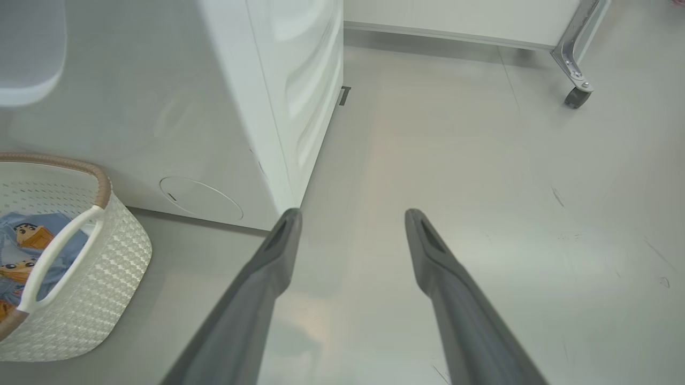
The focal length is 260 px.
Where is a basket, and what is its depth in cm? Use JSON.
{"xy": [55, 326], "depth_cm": 24.8}
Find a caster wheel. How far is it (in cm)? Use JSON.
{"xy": [576, 98], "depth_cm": 64.4}
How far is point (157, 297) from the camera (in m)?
0.363
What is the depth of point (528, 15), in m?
0.665
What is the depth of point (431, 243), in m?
0.086
